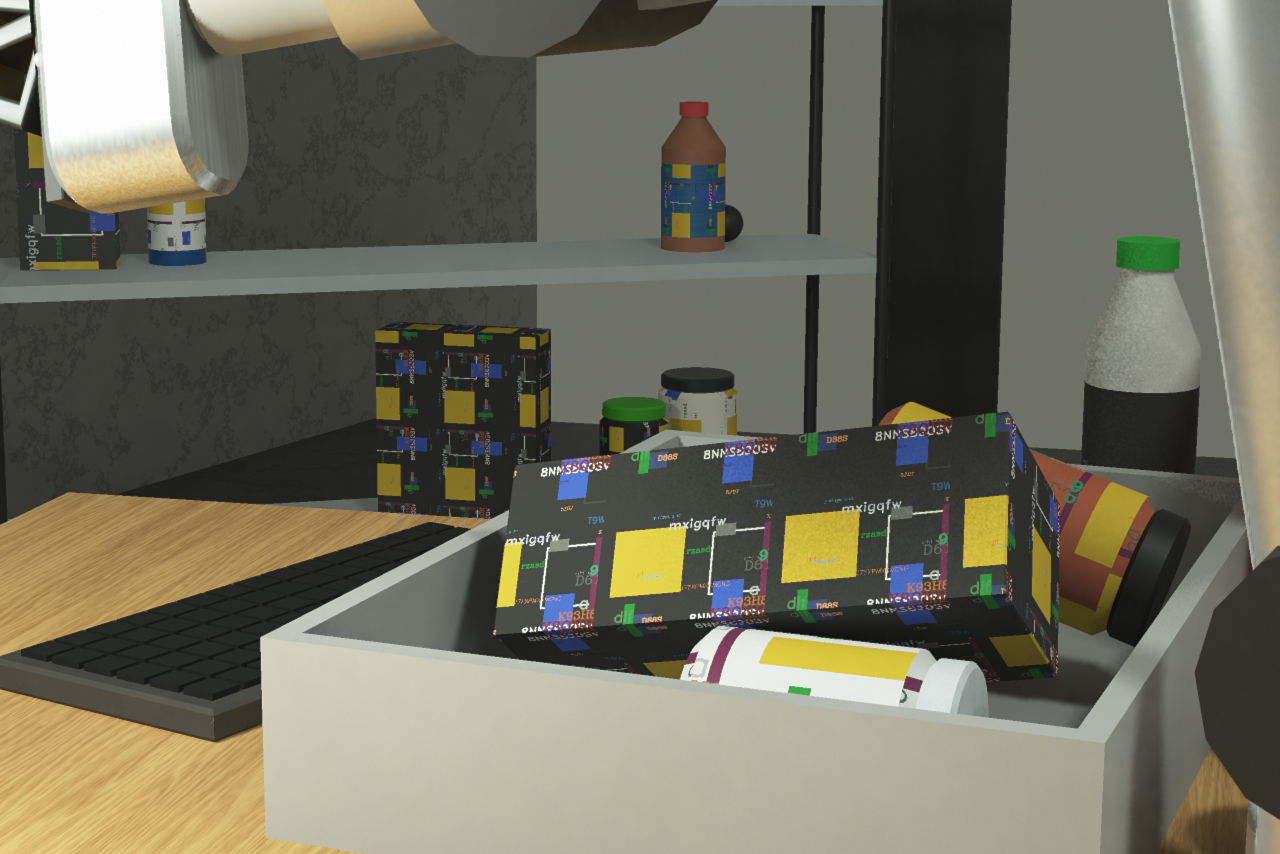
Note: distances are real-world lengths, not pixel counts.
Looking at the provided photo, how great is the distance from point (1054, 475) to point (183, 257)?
154.8 centimetres

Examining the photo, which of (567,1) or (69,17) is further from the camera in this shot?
(69,17)

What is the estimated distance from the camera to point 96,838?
89.0 cm

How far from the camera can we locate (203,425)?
5300mm

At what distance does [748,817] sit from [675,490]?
182 millimetres

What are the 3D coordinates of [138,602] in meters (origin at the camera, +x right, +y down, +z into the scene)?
(-0.243, 0.085, 1.199)

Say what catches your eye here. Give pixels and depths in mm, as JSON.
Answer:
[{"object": "box", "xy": [789, 548], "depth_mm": 934}]

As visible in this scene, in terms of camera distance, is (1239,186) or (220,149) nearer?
(1239,186)

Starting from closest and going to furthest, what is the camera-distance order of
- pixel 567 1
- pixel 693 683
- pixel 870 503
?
pixel 567 1 < pixel 693 683 < pixel 870 503

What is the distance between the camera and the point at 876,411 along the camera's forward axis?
8.345ft

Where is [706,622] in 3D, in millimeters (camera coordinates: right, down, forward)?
(25, 74, 937)

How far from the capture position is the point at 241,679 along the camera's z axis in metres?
1.021

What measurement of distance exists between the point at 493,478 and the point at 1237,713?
193.2 cm

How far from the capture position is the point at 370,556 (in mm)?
1222

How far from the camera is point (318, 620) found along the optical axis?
0.899 meters

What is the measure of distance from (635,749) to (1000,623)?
0.162 meters

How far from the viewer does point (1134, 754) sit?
0.822m

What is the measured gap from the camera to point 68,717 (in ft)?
3.364
